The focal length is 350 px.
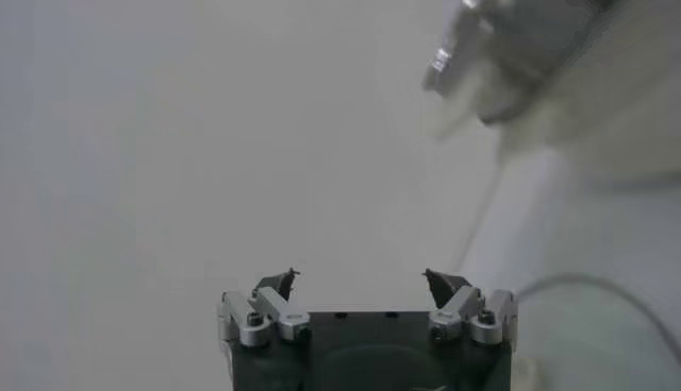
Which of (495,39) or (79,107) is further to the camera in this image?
(79,107)

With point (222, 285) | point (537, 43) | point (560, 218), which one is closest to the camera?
point (537, 43)

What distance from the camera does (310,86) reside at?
0.61 meters

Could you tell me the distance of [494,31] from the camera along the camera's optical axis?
0.25 meters

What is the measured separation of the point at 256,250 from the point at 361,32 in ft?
1.41

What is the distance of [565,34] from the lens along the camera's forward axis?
240mm

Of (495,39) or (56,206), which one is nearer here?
(495,39)

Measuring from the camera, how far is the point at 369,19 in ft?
2.09

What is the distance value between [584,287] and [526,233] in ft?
0.47

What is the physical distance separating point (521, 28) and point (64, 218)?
63.9 cm

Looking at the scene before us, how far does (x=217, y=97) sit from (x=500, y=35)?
0.47m

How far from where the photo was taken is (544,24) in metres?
0.24

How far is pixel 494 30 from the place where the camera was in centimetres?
24.6

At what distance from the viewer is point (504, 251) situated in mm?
490

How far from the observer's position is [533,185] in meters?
0.49

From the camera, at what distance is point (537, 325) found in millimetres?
354

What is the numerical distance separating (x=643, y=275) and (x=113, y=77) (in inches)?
27.97

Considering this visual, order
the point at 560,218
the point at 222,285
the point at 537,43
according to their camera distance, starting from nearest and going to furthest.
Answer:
1. the point at 537,43
2. the point at 560,218
3. the point at 222,285

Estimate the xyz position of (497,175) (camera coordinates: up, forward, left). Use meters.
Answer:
(0.038, 0.631, -0.281)

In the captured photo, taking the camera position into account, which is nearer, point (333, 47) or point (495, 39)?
point (495, 39)

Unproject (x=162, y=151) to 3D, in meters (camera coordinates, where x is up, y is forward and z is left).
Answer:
(0.073, 0.562, 0.290)

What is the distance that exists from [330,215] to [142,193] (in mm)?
305

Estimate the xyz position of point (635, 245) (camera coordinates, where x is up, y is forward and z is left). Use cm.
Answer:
(-4.1, 28.8, -24.4)
